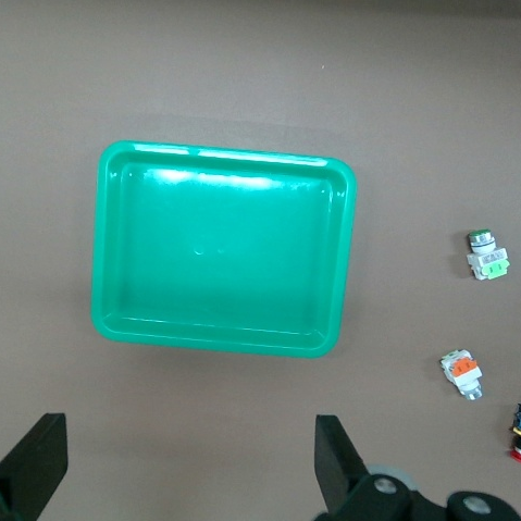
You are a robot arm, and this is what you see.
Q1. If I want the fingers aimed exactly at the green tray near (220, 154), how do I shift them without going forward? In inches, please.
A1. Correction is 0.5in to the right and 6.6in up.

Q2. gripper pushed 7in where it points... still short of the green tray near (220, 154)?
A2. Yes

